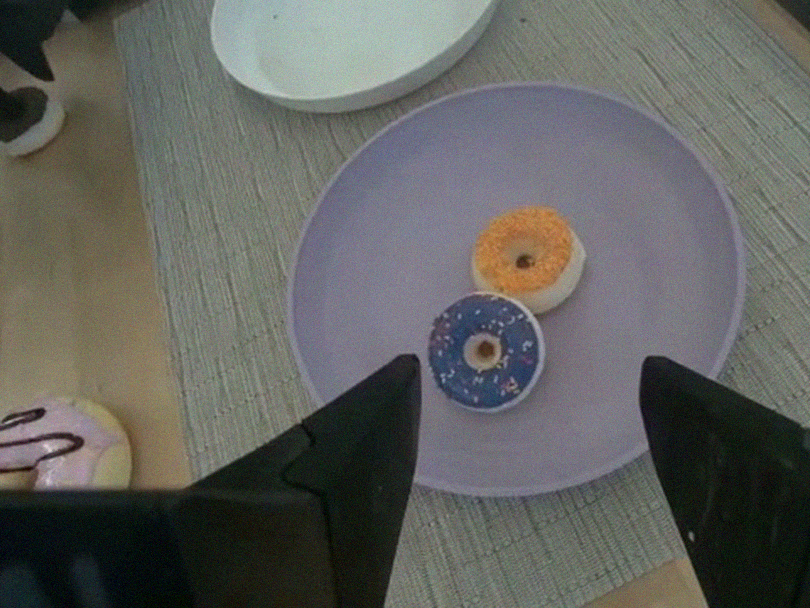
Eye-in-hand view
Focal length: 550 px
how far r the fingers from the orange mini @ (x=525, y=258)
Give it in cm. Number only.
14

